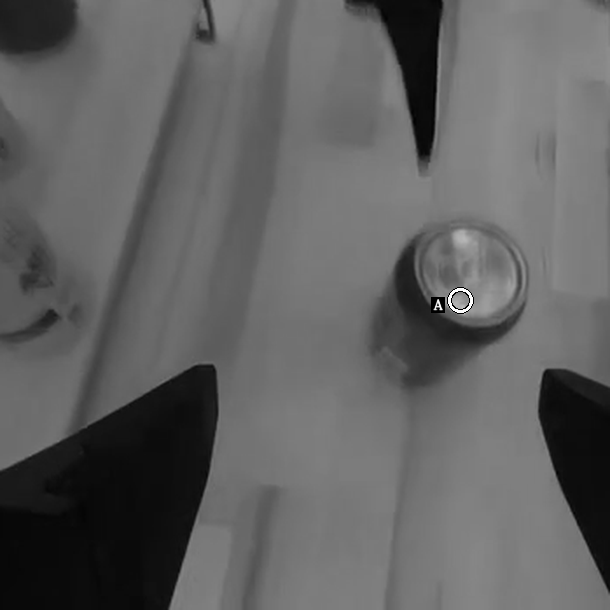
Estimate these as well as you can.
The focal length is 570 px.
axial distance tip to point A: 5.7 inches
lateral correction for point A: Right 1.7 inches
